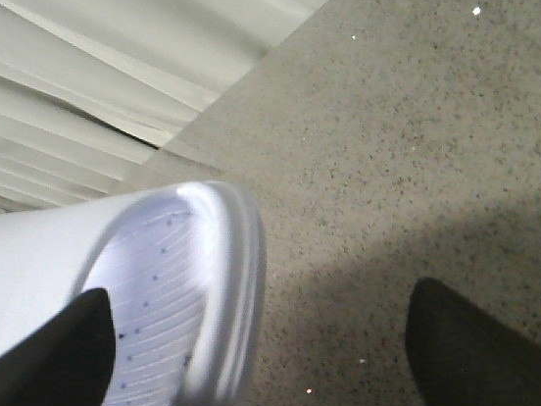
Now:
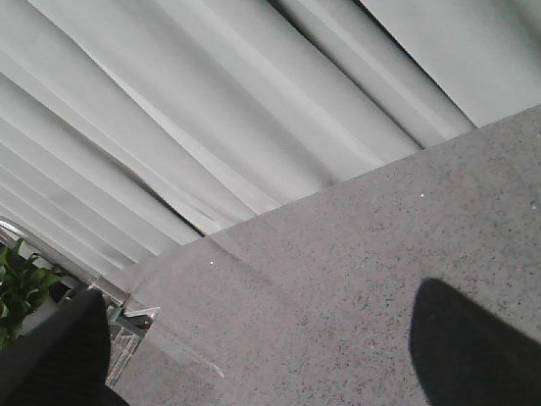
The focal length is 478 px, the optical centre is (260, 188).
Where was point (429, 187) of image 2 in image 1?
[360, 25]
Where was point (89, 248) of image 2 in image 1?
[57, 190]
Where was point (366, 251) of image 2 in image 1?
[305, 121]
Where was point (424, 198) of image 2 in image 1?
[357, 39]
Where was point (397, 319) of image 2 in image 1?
[343, 190]
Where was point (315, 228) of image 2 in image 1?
[255, 110]
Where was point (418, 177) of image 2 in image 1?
[348, 17]
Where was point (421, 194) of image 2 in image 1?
[353, 36]
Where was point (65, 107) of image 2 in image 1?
out of view
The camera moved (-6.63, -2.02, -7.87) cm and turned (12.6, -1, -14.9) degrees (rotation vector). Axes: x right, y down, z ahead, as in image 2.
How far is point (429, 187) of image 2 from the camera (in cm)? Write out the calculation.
In image 1: (360, 25)
Lens distortion: small
Without the rotation = (360, 25) rotated by (-12.6, 1, 14.9) degrees = (388, 165)
Shift in x = 388 - 429 = -41 px
Pixels from centre = 388 - 260 = 128 px
Depth = (focal length × move right - pixels from centre × move ahead) / shift = (478 × (-6.63) - 128 × (-7.87)) / (-41) = (-3169.14 - (-1007.36)) / (-41) = -2161.78 / (-41) = 52.7 cm
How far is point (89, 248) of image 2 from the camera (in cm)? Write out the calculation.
In image 1: (57, 190)
Lens distortion: small
Without the rotation = (57, 190) rotated by (-12.6, 1, 14.9) degrees = (57, 243)
Shift in x = 57 - 89 = -32 px
Pixels from centre = 57 - 260 = -203 px
Depth = (focal length × move right - pixels from centre × move ahead) / shift = (478 × (-6.63) - (-203) × (-7.87)) / (-32) = (-3169.14 - 1597.61) / (-32) = -4766.75 / (-32) = 149.0 cm
